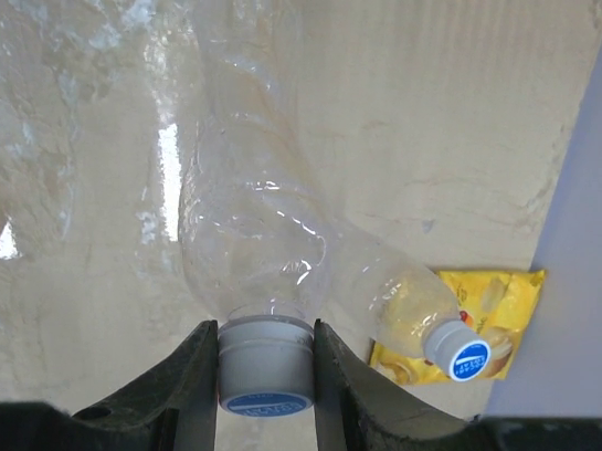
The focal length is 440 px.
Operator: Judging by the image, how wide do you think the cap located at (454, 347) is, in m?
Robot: 0.037m
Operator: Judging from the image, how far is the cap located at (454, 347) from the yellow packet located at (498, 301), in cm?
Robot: 33.8cm
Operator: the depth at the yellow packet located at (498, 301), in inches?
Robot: 21.3in
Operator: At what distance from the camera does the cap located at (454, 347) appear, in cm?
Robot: 25.3cm
